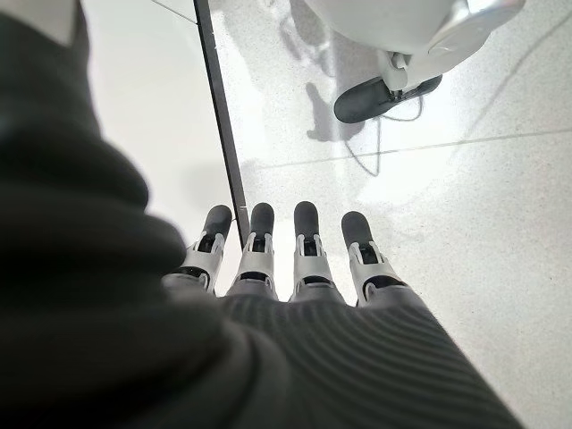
<question>From the spot at 121,132, how far is the floor seen at 465,179, in cm? Roughly is fine.</question>
<answer>About 59 cm</answer>
<question>Camera-to-floor seen at 465,179 range, in cm? Roughly is fine.</question>
<answer>About 51 cm</answer>
<question>Depth estimate for the spot at 206,154, please. Give it in cm. Roughly is fine.</question>
<answer>About 51 cm</answer>
<question>Does the spot at 121,132 or the spot at 520,56 sit farther from the camera?</question>
<answer>The spot at 520,56</answer>
